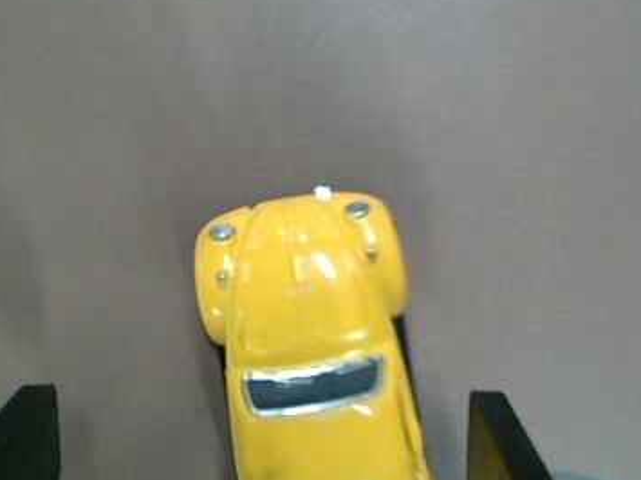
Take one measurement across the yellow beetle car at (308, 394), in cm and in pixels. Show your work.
Physical size ≈ 3.8 cm
Opposite edges: (230, 406), (409, 379)
Size in the image = √((409 − 230)² + (406 − 379)²) = 181 px
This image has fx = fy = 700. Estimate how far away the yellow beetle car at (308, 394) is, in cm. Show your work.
Depth = focal length × physical size / size in the image = 700 × 3.8 / 181 = 14.7 cm
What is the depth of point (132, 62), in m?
0.17
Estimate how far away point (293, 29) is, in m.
0.17
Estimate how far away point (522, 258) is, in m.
0.18
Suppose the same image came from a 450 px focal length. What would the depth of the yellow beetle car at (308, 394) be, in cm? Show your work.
Depth = focal length × physical size / size in the image = 450 × 3.8 / 181 = 9.4 cm
